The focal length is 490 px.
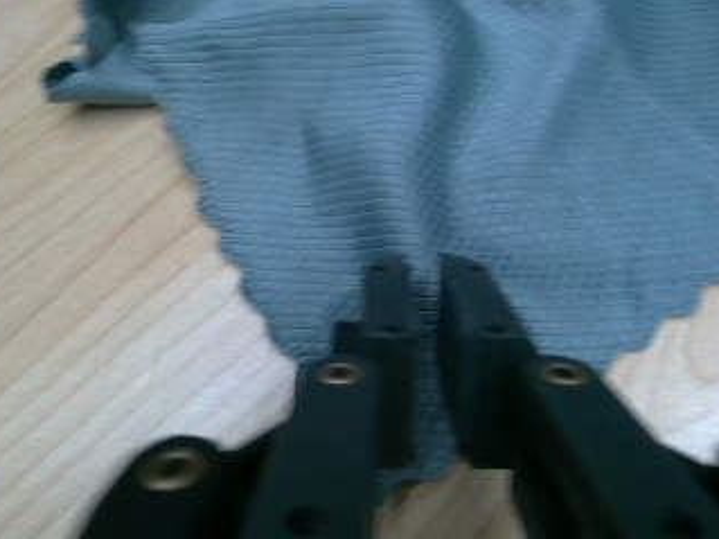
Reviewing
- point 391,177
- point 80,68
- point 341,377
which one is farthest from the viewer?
point 80,68

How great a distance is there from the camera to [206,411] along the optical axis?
0.111 m

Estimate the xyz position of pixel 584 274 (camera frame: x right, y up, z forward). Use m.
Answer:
(0.045, -0.001, 0.096)

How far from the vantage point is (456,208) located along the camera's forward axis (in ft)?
0.343

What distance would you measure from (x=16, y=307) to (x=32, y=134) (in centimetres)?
5.9

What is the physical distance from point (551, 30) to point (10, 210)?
164mm

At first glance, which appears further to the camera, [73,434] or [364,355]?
[73,434]

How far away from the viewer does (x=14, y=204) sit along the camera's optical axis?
14.3cm

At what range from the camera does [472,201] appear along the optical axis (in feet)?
0.341

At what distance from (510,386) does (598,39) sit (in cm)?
11.4

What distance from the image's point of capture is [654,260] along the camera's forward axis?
10.5cm

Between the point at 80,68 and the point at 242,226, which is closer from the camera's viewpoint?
the point at 242,226

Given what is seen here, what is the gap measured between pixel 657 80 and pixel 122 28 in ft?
0.521

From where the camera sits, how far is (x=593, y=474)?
5.1 cm

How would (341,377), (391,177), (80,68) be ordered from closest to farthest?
(341,377), (391,177), (80,68)

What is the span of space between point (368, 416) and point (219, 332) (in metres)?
0.067

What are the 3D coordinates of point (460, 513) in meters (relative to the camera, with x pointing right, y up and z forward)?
(0.020, -0.048, 0.096)

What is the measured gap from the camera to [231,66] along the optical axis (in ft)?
0.440

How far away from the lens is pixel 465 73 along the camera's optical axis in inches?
4.95

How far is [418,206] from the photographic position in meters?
0.105

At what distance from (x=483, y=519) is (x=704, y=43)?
0.140 metres

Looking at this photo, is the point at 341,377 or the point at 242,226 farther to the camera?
the point at 242,226

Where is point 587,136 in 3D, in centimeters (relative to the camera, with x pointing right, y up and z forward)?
(5.3, 3.1, 11.2)
